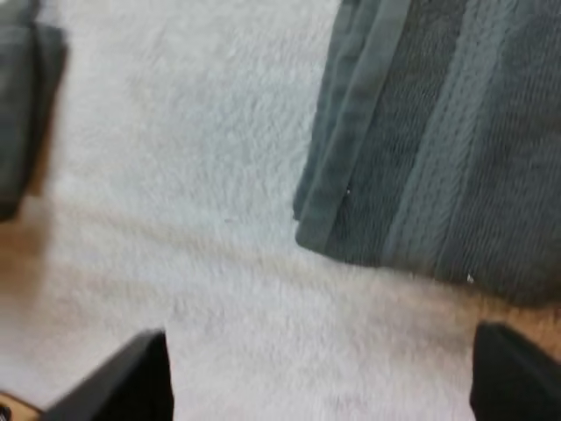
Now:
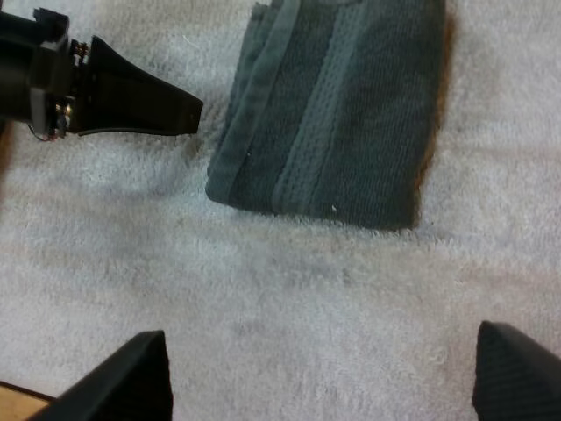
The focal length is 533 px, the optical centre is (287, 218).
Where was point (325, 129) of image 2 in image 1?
[455, 166]
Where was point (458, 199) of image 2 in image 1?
out of view
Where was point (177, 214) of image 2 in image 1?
[255, 250]
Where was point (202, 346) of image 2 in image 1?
[291, 415]
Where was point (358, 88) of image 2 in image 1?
[507, 113]
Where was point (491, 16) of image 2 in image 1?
out of view
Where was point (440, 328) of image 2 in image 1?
out of view
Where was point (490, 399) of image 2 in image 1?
on the gripper
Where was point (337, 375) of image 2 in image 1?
out of view
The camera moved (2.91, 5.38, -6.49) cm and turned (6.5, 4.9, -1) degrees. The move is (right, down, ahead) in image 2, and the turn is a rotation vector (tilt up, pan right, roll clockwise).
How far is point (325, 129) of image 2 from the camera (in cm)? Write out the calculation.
In image 1: (455, 166)
Lens distortion: small
With the camera's turn undone = (455, 166) rotated by (-6.5, -4.9, 1) degrees = (406, 230)
Disparity in y = 230 - 129 = 101 px
Pixels from centre = 230 - 218 = 12 px
Depth = (focal length * move down - pixels from centre * move ahead) / disparity = (533 * 5.38 - 12 * (-6.49)) / 101 = (2867.54 - (-77.88)) / 101 = 2945.42 / 101 = 29.2 cm
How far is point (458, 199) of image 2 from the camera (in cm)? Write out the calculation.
In image 1: out of view, so can't triangulate
Depth: about 26.5 cm
